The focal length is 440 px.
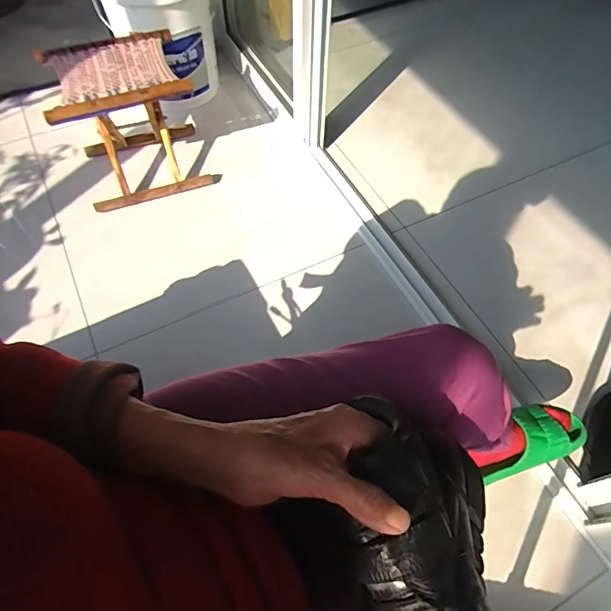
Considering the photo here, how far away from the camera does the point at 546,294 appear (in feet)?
3.46

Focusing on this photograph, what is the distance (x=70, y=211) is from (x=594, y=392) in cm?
129.8

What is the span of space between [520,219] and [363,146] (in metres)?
0.48

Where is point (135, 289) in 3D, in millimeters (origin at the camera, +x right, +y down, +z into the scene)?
(-444, -41, 1153)

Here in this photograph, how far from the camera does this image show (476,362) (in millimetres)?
382

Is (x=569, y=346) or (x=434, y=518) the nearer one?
(x=434, y=518)

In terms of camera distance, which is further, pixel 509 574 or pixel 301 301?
pixel 301 301

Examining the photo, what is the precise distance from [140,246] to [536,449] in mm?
1009

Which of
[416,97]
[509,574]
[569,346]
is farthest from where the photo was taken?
[416,97]

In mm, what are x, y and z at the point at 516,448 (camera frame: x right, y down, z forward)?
(333, 225, 697)

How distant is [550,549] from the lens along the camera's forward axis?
780mm

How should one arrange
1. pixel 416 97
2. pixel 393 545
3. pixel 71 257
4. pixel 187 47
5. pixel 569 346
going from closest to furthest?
pixel 393 545 < pixel 569 346 < pixel 71 257 < pixel 187 47 < pixel 416 97

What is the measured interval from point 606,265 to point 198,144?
3.756 feet

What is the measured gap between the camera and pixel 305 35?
1042 mm

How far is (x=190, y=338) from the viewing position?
1015 millimetres

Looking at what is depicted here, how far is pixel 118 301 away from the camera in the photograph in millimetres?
1125

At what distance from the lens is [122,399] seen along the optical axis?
0.28 m

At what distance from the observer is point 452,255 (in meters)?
1.11

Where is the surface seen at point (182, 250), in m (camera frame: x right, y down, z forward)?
(-0.336, -0.149, 1.202)

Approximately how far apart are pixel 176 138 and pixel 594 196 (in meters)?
1.19

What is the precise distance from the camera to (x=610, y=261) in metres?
1.10

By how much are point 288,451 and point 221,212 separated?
106.4 centimetres

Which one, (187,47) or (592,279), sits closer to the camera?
(592,279)
